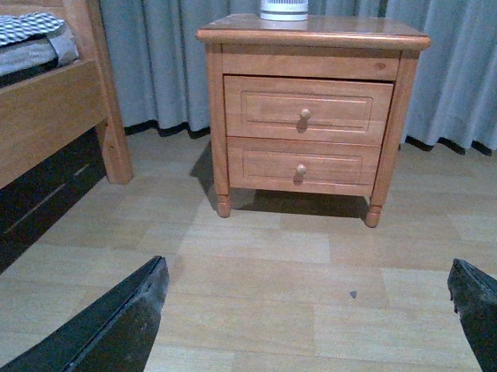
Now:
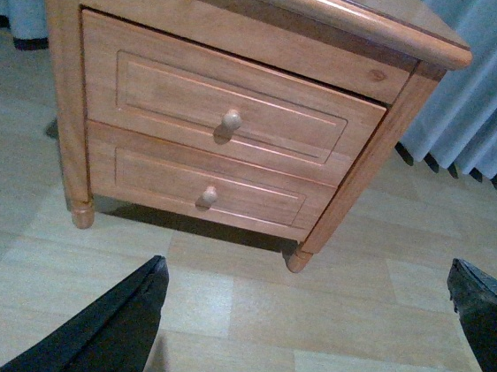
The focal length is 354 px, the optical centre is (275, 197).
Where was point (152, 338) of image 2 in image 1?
on the gripper
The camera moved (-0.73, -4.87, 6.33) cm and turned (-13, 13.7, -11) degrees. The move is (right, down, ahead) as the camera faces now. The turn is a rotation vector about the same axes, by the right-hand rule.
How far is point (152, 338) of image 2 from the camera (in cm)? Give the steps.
Match in image 1: it moves with the camera, so can't triangulate
Depth by eye: about 9.2 cm
